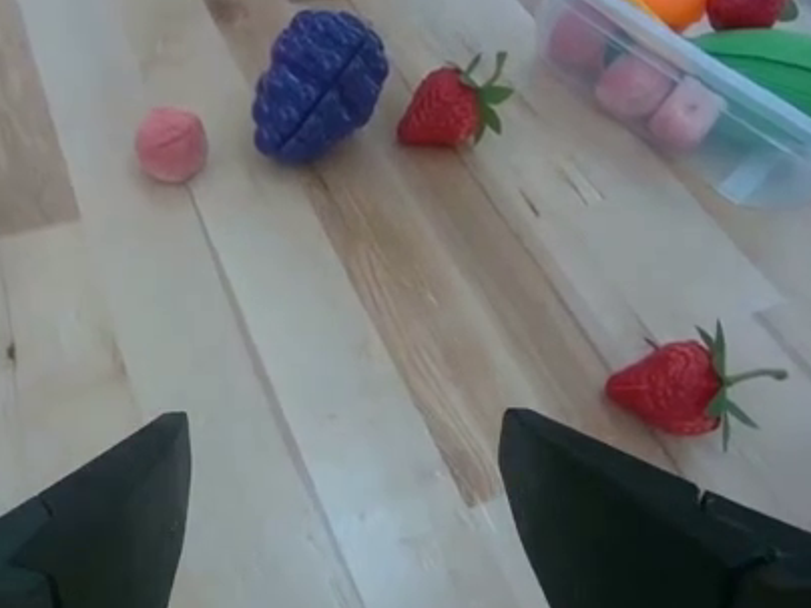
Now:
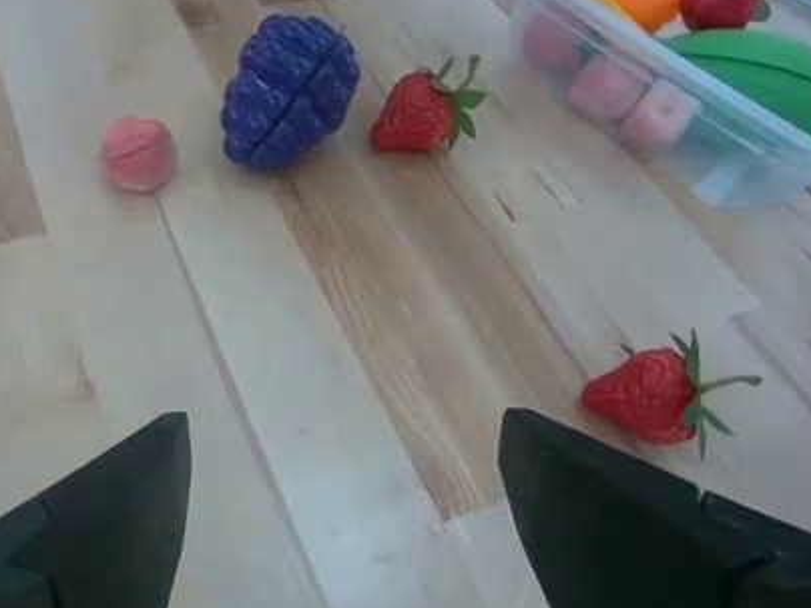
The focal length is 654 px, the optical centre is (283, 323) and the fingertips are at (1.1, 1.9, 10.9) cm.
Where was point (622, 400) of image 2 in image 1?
[646, 392]
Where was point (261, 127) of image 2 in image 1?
[292, 120]
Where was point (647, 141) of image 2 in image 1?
[672, 139]
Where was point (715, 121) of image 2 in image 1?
[742, 119]
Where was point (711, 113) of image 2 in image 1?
[738, 111]
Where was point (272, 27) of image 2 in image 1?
[303, 22]
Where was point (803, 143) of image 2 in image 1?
out of view
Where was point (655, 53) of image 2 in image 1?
[682, 51]
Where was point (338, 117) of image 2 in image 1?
[366, 111]
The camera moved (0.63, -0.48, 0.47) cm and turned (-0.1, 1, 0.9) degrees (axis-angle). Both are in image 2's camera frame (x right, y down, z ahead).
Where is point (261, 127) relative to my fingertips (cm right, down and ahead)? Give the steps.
Same point in image 1: (292, 120)
Lens distortion: small
With the camera's turn undone = (292, 120) rotated by (0.1, -1, -0.9) degrees = (277, 119)
Disparity in x = 277 - 261 = 16 px
Pixels from centre = 277 - 283 = -6 px
Depth = (focal length * move right - pixels from centre * move ahead) / disparity = (654 * 0.63 - (-6) * 0.47) / 16 = (412.02 - (-2.82)) / 16 = 414.84 / 16 = 25.9 cm
Right of the camera = (x - centre x) * depth / focal length = (261 - 283) * 25.9 / 654 = -0.9 cm
Down from the camera = (y - centre y) * depth / focal length = (127 - 323) * 25.9 / 654 = -7.8 cm
From the fingertips = (right, down, depth) - fingertips = (-0.9, -7.8, 25.9) - (1.1, 1.9, 10.9) = (-2.0, -9.7, 15.0) cm
Is that point where the fingertips would close? no
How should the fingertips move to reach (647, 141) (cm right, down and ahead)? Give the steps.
Same point in image 1: (672, 139)
Lens distortion: small
With the camera's turn undone = (672, 139) rotated by (0.1, -1, -0.9) degrees = (654, 134)
Disparity in x = 654 - 647 = 7 px, too small to triangulate
Estimated depth ≈ 29.9 cm
Right of the camera ≈ 16.8 cm
Down from the camera ≈ -8.4 cm
From the fingertips = (right, down, depth) - fingertips = (16.8, -8.4, 29.9) - (1.1, 1.9, 10.9) = (15.7, -10.3, 19.0) cm
Is that point where the fingertips would close? no
